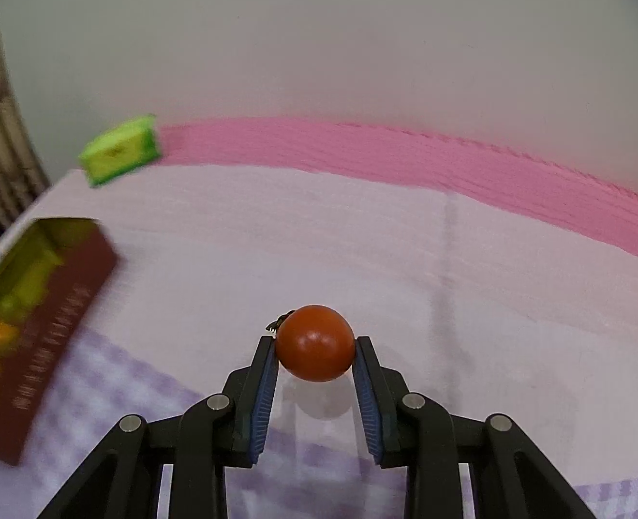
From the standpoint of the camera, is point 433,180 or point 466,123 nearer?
point 433,180

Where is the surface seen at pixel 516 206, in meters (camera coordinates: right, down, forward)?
(0.208, -0.057, 0.260)

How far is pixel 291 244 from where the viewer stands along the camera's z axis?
0.788ft

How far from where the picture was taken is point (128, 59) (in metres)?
0.403

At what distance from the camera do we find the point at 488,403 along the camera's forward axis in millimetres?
137

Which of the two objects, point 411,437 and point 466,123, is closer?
point 411,437

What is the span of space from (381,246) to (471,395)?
13.1 cm

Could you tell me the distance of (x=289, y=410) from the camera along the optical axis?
0.488ft

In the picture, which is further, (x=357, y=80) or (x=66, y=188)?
(x=66, y=188)

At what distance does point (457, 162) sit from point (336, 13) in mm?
253

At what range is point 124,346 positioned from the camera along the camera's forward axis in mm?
178

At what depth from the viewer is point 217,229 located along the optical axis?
0.859 ft

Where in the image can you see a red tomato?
(316,349)

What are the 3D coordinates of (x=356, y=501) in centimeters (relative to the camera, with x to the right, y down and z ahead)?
(1.9, 11.9, 11.1)

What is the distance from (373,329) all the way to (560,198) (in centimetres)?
29.6

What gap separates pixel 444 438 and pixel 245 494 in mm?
116

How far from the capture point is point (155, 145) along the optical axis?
382 mm

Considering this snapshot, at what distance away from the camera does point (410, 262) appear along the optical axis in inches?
8.56
